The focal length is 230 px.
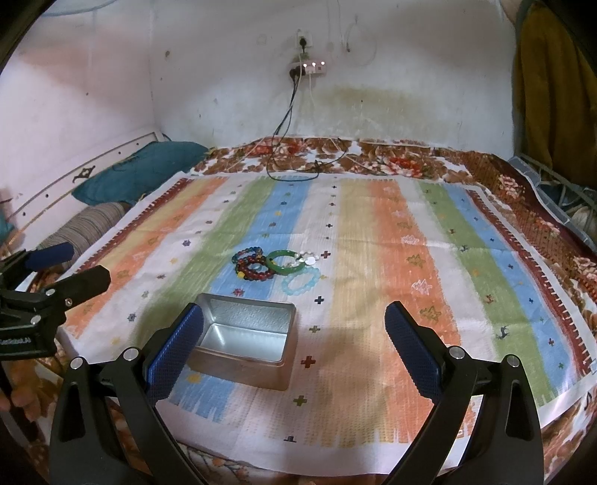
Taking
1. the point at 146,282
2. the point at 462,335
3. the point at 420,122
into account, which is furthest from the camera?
the point at 420,122

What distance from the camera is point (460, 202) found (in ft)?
2.060

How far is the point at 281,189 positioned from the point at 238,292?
444mm

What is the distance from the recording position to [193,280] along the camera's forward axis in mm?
411

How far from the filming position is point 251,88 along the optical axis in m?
0.946

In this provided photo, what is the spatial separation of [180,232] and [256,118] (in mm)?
784

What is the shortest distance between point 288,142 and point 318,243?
770 millimetres

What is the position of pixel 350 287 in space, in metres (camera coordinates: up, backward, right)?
(-0.075, -0.382, 0.090)

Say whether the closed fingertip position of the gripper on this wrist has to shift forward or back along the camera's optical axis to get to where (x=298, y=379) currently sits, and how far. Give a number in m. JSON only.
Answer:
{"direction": "forward", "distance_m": 0.121}

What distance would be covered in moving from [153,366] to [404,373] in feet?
0.946

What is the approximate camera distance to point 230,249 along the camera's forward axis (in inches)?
19.51

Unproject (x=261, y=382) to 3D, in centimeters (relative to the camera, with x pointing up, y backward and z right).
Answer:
(-16.2, -23.1, -4.3)

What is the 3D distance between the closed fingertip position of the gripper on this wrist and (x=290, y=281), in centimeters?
27.8

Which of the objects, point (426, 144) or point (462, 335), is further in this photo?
point (426, 144)

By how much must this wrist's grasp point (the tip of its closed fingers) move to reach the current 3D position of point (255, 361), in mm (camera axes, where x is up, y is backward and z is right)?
(-84, -82, -45)

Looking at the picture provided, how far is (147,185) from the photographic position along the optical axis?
0.775 metres

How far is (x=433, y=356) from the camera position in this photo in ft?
0.217

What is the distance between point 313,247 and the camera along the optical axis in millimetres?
477

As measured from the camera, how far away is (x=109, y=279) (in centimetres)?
11.2

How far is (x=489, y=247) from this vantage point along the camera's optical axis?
0.435m

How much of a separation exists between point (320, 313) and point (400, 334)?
0.836 ft

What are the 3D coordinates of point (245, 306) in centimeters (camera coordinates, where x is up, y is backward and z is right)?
(-8.4, -29.6, -7.0)

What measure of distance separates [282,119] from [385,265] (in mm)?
924

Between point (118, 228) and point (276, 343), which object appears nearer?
point (276, 343)

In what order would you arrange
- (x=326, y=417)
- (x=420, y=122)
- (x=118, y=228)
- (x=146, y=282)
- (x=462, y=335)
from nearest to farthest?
(x=326, y=417), (x=462, y=335), (x=146, y=282), (x=118, y=228), (x=420, y=122)

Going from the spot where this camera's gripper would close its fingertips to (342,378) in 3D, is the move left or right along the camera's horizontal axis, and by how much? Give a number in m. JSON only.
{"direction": "right", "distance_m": 0.054}
